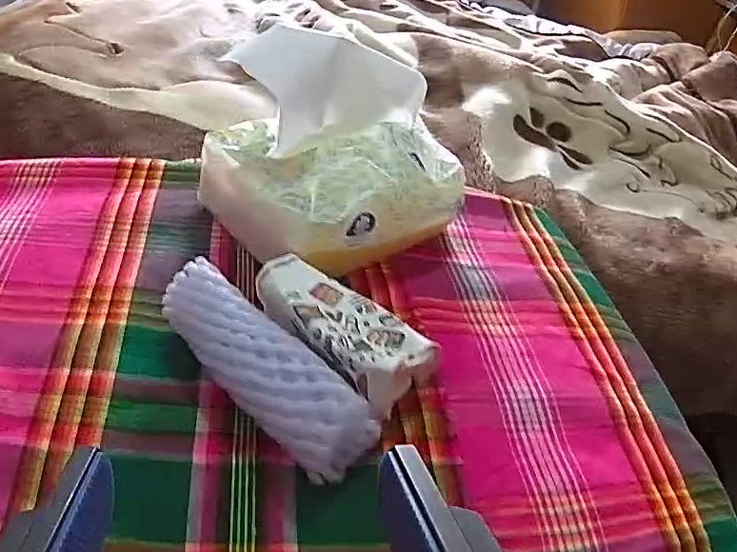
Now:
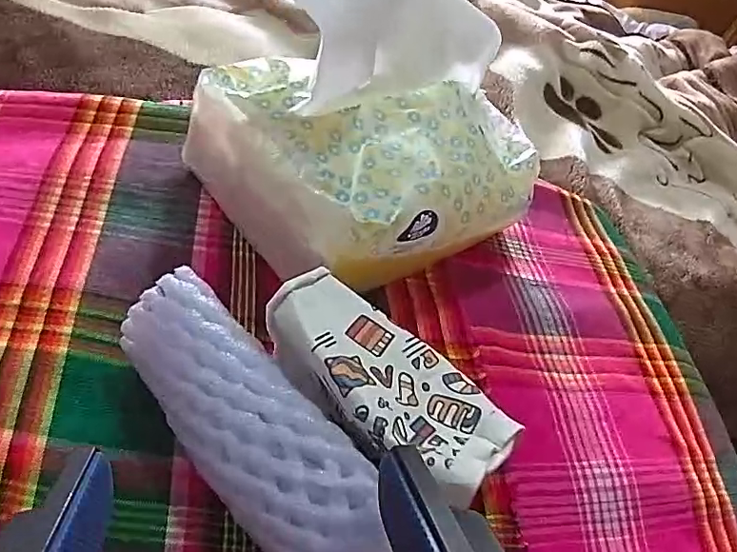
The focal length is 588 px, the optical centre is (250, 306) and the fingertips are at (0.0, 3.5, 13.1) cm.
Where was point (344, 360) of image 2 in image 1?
[306, 306]
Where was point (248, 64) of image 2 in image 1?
[239, 126]
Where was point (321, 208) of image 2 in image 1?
[290, 218]
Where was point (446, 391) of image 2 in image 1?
[380, 326]
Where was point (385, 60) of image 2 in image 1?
[334, 113]
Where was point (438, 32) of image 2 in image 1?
[372, 88]
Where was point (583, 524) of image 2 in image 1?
[505, 424]
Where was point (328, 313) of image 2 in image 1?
[296, 281]
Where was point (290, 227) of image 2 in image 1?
[272, 234]
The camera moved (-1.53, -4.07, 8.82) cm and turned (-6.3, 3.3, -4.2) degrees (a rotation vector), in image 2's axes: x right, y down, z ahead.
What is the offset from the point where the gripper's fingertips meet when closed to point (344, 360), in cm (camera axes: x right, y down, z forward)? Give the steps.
Match in image 1: (306, 306)
Lens distortion: small
Without the rotation = (306, 306) rotated by (6.3, -3.3, 4.2) degrees = (274, 244)
Parallax in y = 244 − 360 = -116 px
Pixels from centre = 244 − 306 = -62 px
Depth = (focal length × move down − pixels from centre × move ahead) / parallax = (588 × (-4.07) − (-62) × 8.82) / (-116) = (-2393.16 − (-546.84)) / (-116) = -1846.32 / (-116) = 15.9 cm
Right of the camera = (x − centre x) × depth / focal length = (344 − 250) × 15.9 / 588 = 2.5 cm
Down from the camera = (y − centre y) × depth / focal length = (360 − 306) × 15.9 / 588 = 1.5 cm
Offset = (right, down, depth) − fingertips = (2.5, 1.5, 15.9) − (0.0, 3.5, 13.1) = (2.5, -2.0, 2.8) cm
Between the fingers? no
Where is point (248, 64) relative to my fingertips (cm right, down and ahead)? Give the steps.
Match in image 1: (239, 126)
Lens distortion: small
Without the rotation = (239, 126) rotated by (6.3, -3.3, 4.2) degrees = (220, 50)
Parallax in x = 220 − 248 = -28 px
Pixels from centre = 220 − 250 = -30 px
Depth = (focal length × move right − pixels from centre × move ahead) / parallax = (588 × (-1.53) − (-30) × 8.82) / (-28) = (-899.64 − (-264.6)) / (-28) = -635.04 / (-28) = 22.7 cm
Right of the camera ≈ -0.1 cm
Down from the camera ≈ -10.0 cm
Offset = (right, down, depth) − fingertips = (-0.1, -10.0, 22.7) − (0.0, 3.5, 13.1) = (-0.1, -13.5, 9.6) cm
Between the fingers? no
